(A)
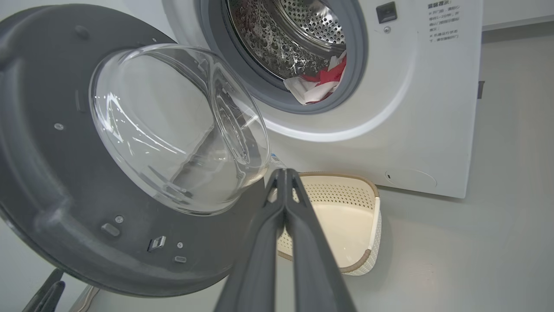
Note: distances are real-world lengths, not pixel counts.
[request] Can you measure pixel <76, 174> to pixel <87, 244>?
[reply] I'd say 5.6cm.
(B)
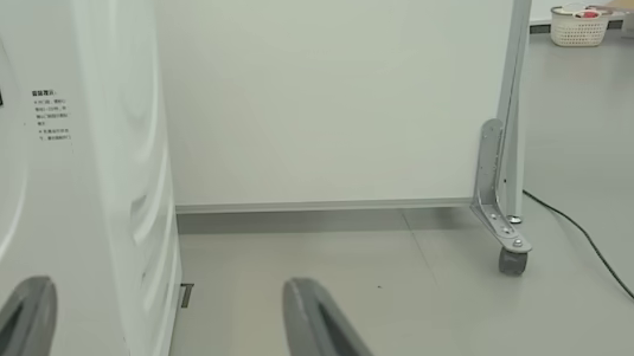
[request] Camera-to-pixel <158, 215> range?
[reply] Approximately 81.3cm.
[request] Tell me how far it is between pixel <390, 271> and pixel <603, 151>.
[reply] It comes to 92.2cm.
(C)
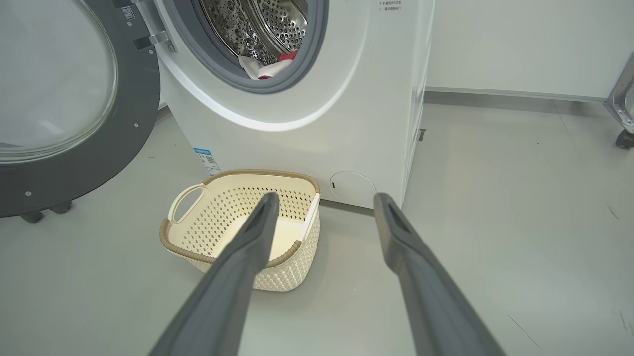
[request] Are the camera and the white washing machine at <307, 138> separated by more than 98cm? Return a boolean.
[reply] False
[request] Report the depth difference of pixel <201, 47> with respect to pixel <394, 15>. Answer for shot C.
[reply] 15.8cm farther.
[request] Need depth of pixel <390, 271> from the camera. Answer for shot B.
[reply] The depth is 117.7cm.
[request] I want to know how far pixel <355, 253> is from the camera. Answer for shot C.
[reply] Roughly 55.0cm.
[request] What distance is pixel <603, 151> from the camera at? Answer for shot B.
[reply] 184.2cm or so.
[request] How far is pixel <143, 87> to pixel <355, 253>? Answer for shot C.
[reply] About 54.8cm.
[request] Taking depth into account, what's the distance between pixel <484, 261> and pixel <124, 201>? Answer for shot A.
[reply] It's about 61.6cm.
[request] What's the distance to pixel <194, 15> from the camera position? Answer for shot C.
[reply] Roughly 46.8cm.
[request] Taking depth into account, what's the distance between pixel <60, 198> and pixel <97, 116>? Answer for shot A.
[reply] About 7.9cm.
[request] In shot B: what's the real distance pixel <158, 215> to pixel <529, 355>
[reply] Roughly 58.7cm in a straight line.
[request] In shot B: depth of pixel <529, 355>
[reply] About 95.7cm from the camera.
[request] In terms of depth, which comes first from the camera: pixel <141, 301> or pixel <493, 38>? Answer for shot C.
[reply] Pixel <141, 301> is nearer.
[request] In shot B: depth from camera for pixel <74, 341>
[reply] Maybe 57.0cm.
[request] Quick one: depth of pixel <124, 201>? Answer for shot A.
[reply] Pixel <124, 201> sits about 19.3cm away.
